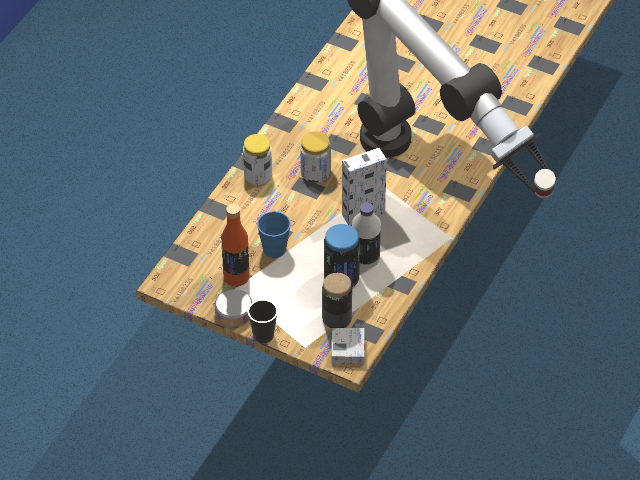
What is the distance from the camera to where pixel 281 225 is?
4890 millimetres

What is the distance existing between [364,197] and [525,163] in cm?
131.4

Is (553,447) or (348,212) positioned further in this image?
(553,447)

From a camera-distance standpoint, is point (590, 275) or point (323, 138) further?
point (590, 275)

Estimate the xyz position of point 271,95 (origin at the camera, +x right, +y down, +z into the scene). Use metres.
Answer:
(-0.144, -0.428, 6.307)

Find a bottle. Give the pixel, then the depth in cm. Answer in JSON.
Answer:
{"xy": [544, 183], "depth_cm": 462.1}

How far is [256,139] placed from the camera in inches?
196.33

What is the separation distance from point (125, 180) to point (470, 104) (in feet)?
5.446

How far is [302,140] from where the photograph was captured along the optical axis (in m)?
4.990

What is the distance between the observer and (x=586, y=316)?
226.34 inches

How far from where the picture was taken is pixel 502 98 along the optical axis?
17.174ft

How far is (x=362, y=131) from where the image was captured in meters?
5.113

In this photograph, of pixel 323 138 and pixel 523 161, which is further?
pixel 523 161

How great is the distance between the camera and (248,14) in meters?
6.538

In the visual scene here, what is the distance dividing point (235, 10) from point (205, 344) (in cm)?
130.9

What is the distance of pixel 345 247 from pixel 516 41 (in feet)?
3.074

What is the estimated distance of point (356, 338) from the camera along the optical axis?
15.442 ft

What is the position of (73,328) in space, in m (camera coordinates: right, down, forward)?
(-0.664, 0.238, 5.727)
